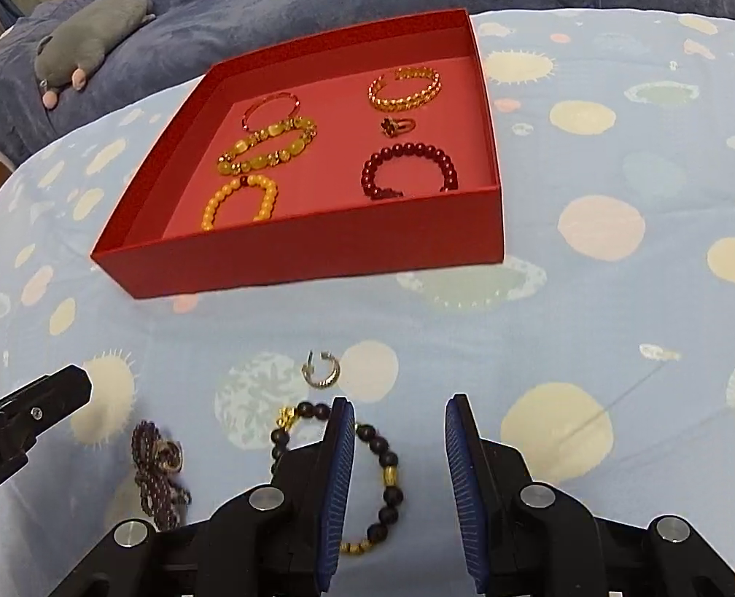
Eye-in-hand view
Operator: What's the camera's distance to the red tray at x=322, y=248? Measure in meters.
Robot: 0.219 m
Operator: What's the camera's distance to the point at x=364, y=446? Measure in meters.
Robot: 0.184 m
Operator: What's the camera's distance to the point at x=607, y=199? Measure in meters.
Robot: 0.223 m
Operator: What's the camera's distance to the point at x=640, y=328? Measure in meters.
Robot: 0.176 m
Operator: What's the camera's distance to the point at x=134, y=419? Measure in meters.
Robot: 0.225 m
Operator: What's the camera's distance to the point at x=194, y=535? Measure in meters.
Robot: 0.072 m
